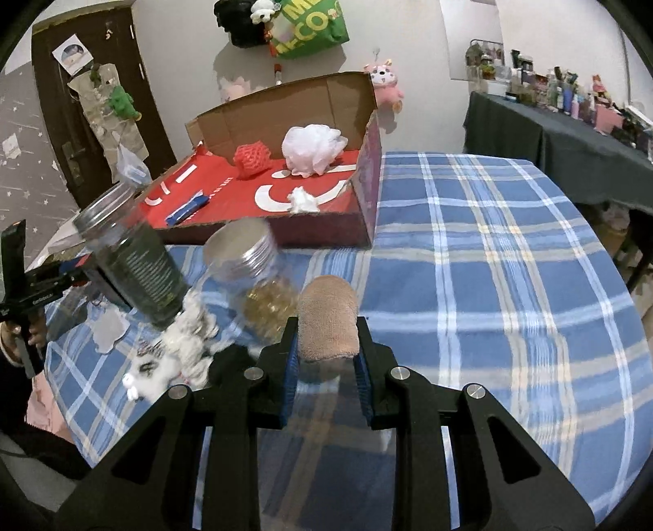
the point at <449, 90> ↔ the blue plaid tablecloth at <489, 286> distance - 46 in
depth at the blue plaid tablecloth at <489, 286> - 6 in
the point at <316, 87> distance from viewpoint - 14 in
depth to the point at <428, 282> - 7 in
